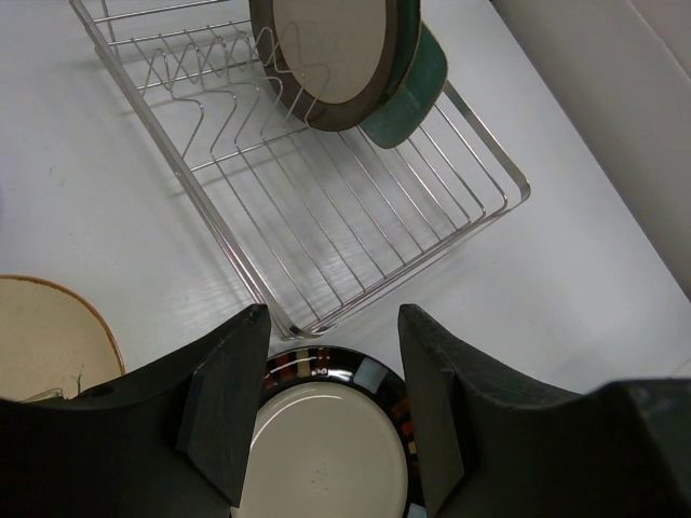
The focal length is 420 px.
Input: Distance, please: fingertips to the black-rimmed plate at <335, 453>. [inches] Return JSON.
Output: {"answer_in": 10.6}
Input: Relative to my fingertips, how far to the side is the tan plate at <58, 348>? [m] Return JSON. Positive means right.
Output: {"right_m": -0.226}
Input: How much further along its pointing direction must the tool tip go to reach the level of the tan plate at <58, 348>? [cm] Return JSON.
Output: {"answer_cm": 7.9}
